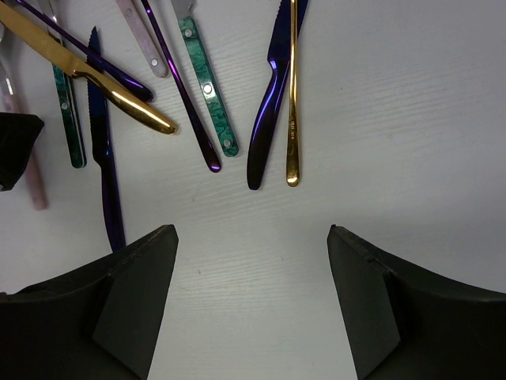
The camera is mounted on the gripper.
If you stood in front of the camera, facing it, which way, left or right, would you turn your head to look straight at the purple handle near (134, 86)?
Right
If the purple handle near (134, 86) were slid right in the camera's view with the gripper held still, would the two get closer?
Yes
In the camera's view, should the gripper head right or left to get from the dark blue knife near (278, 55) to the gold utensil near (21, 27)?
Left
